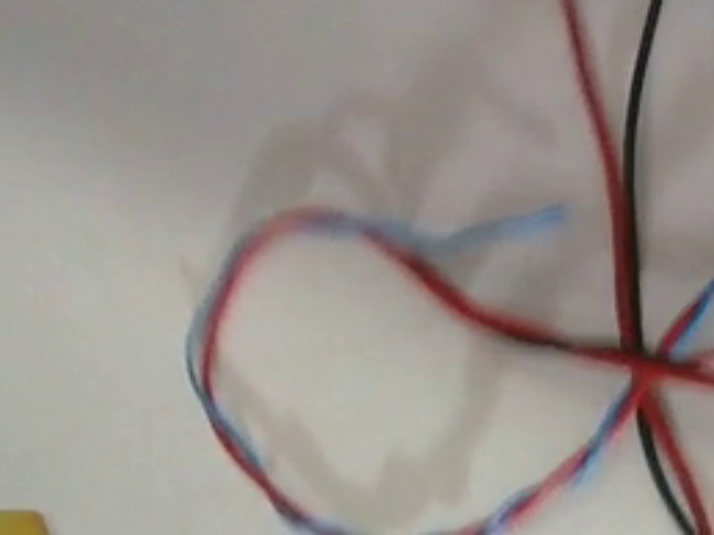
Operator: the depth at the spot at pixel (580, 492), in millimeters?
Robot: about 288 mm
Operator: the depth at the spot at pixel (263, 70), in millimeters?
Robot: about 343 mm
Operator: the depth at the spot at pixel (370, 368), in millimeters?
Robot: about 321 mm
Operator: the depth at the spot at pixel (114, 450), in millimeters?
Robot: about 367 mm
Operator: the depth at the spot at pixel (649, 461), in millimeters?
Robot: about 277 mm
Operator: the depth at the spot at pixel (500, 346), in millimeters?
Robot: about 301 mm
